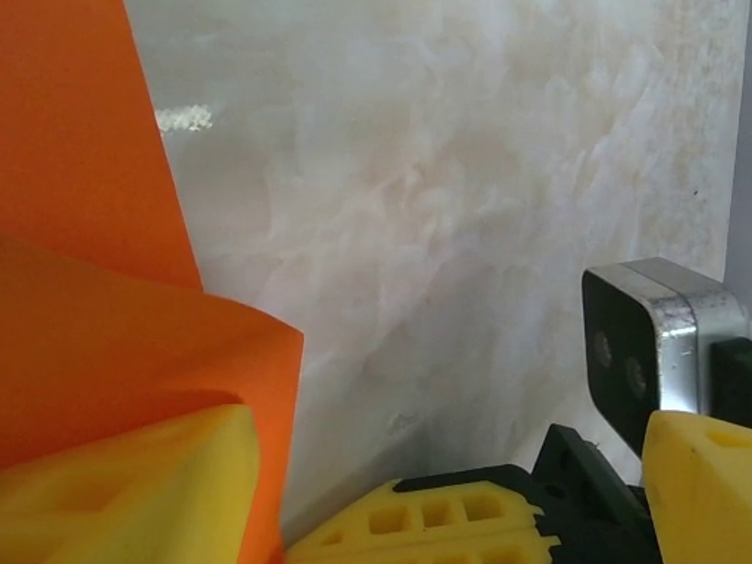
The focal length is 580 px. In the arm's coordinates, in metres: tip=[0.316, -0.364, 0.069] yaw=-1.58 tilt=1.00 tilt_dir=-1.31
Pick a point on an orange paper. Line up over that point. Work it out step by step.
Orange paper: pixel (74, 162)
Where the gripper would land: (251, 355)
Offset right in the picture ~ -0.028 m
Offset up in the picture ~ 0.044 m
Picture right, in the arm's axes = (cos(yaw), sin(yaw)) = (cos(-1.58), sin(-1.58)) = (-0.009, -1.000)
Picture up, in the arm's axes = (-sin(yaw), cos(yaw)) = (1.000, -0.009)
Move = offset right * picture right + offset up * picture up = -0.028 * (-0.009, -1.000) + 0.044 * (1.000, -0.009) = (0.044, 0.028) m
Target = tip + move = (0.316, -0.364) + (0.044, 0.028) = (0.360, -0.336) m
Distance to move = sqrt(0.044**2 + 0.028**2) = 0.052 m
Already lined up (within 0.02 m)? 0.052 >= 0.02, so no
